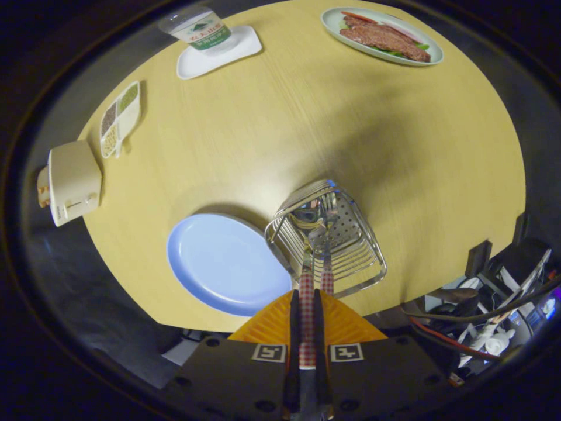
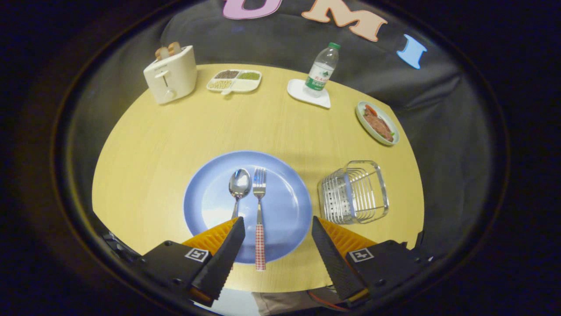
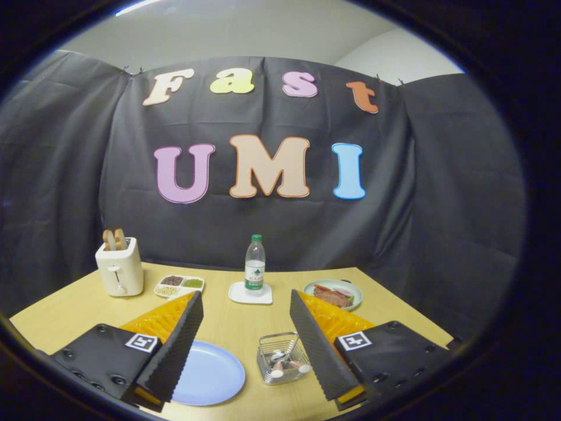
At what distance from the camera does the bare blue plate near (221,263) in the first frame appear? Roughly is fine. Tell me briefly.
The bare blue plate near (221,263) in the first frame sits about 287 mm away.
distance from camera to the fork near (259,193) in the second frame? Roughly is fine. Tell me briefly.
235 mm.
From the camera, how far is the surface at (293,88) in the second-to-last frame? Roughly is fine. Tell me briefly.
Close to 409 mm.
